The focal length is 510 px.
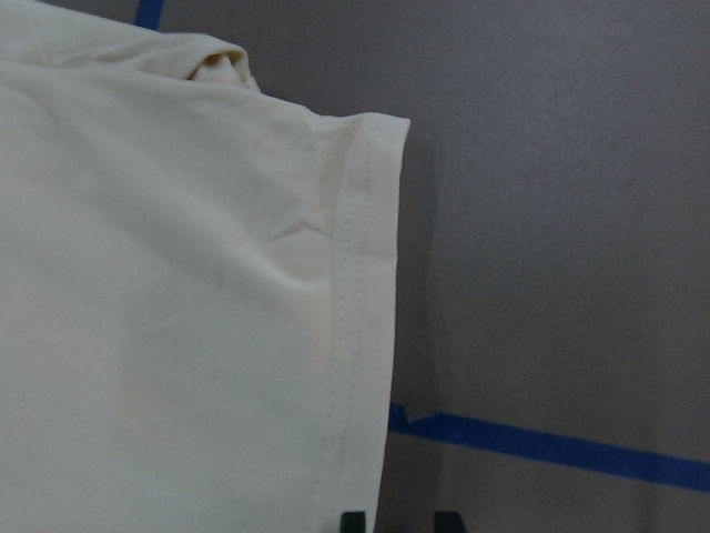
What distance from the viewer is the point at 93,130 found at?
20.1 centimetres

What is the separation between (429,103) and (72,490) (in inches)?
7.52

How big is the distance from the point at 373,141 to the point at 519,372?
0.099 m

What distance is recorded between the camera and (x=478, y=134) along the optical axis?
0.198 m

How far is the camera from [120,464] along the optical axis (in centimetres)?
17.7

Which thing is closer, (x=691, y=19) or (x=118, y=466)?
(x=118, y=466)

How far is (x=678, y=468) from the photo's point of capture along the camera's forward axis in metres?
0.179

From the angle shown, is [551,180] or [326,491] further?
[551,180]

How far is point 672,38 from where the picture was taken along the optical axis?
202 millimetres

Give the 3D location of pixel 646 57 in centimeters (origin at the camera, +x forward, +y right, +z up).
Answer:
(20.1, 11.4, 8.2)

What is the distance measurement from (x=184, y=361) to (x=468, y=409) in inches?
4.02

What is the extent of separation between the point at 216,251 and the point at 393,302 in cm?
6.8

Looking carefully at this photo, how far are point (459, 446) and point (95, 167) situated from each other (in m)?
0.172

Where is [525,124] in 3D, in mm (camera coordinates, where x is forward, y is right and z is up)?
(198, 65, 54)

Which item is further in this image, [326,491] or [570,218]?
[570,218]

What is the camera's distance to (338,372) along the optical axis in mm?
176

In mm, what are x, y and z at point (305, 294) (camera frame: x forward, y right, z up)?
(180, -18, -11)

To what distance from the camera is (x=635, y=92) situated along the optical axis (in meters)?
0.199

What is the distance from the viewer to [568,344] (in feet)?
0.610

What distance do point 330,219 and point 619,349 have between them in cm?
11.5

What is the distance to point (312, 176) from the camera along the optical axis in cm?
18.9
